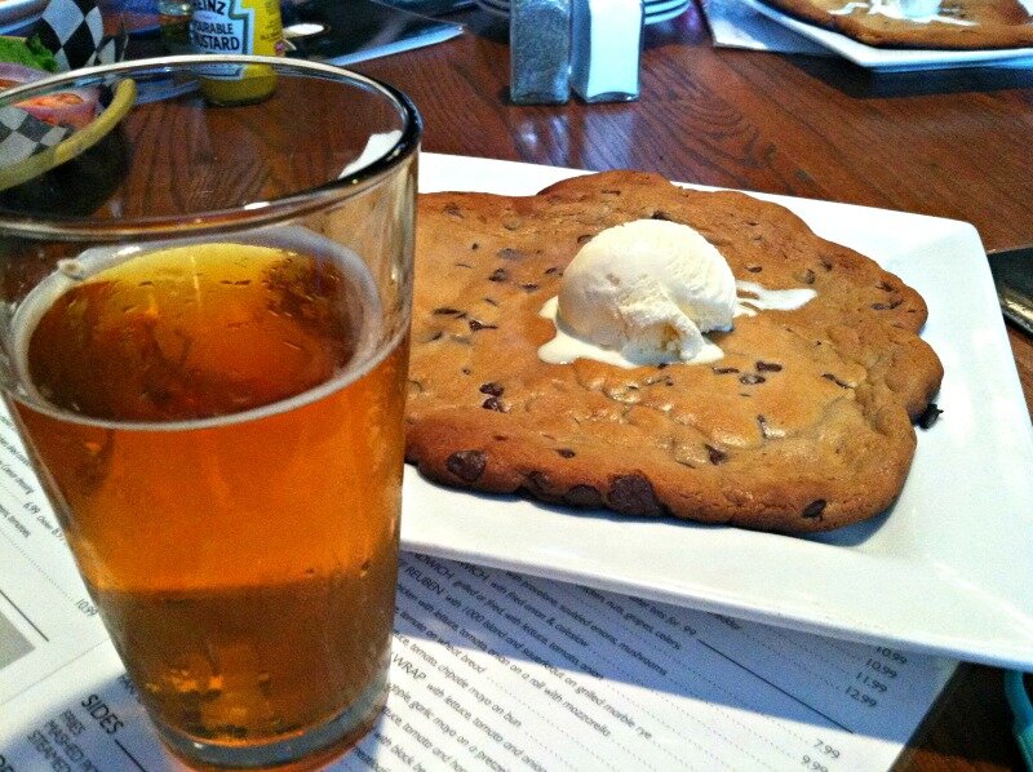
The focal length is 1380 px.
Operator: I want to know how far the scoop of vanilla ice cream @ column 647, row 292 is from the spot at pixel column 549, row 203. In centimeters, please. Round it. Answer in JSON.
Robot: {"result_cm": 11}
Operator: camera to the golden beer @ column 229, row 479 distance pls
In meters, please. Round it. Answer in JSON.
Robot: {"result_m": 0.31}
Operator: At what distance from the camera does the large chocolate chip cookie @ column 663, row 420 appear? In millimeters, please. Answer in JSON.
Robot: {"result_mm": 449}
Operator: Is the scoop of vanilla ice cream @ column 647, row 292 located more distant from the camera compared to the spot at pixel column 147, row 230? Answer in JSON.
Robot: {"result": true}
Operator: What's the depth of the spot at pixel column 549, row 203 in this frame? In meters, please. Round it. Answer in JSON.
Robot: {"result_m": 0.58}
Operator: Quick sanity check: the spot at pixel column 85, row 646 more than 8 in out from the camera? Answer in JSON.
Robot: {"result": true}
